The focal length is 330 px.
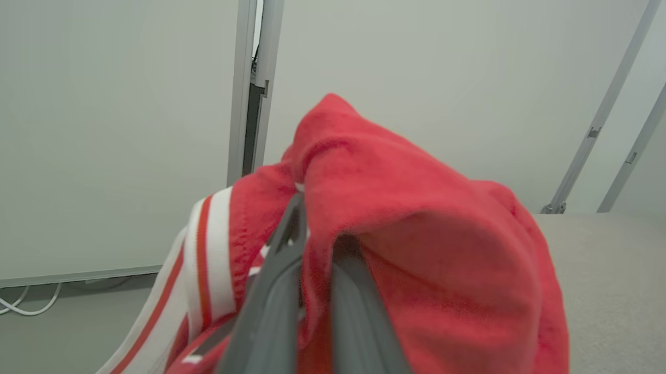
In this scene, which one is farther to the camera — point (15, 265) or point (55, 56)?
point (15, 265)

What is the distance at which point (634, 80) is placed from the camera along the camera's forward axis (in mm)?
1088

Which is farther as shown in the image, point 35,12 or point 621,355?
point 35,12

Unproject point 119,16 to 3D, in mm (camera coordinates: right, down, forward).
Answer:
(-338, -270, 492)

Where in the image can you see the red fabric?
[427,250]

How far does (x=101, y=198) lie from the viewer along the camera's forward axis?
1.974ft

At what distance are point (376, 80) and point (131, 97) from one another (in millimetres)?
488

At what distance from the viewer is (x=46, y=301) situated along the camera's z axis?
65.5 centimetres

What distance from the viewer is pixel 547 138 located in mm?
1085

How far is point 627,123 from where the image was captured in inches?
43.92

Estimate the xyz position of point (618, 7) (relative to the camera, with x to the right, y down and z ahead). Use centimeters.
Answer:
(83.6, -52.7, 94.8)

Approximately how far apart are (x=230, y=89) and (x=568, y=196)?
1343 mm

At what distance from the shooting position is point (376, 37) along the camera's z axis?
2.257 feet

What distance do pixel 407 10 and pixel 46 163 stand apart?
74.9 centimetres

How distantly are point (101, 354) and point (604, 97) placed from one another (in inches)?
62.34

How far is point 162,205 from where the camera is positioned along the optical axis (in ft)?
2.166

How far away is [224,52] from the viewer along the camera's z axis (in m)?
0.581

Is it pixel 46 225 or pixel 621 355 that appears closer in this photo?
pixel 621 355
